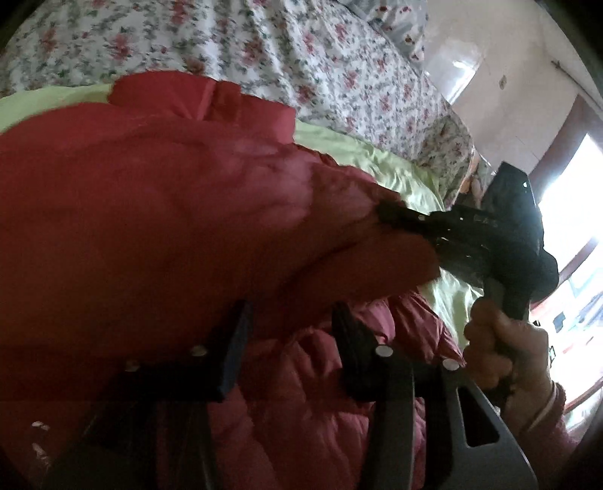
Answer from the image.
Question: Tell me the distance from the viewpoint to pixel 421,98. Measure in millimetres.
Answer: 536 mm

Question: Check whether the distance from the camera to pixel 383,358 exceeds 90 mm.
Answer: no

Question: Can you tell if pixel 198,107 is closer to the camera than pixel 378,380?
Answer: no

Question: Can you tell how far pixel 320,123 is from the camera in millimetres?
Answer: 462 mm

Question: What's the distance from my viewpoint to pixel 392,392 in millimetres?
Answer: 55 mm

Question: Camera distance of pixel 217,68 in millimetres?
Answer: 282 mm

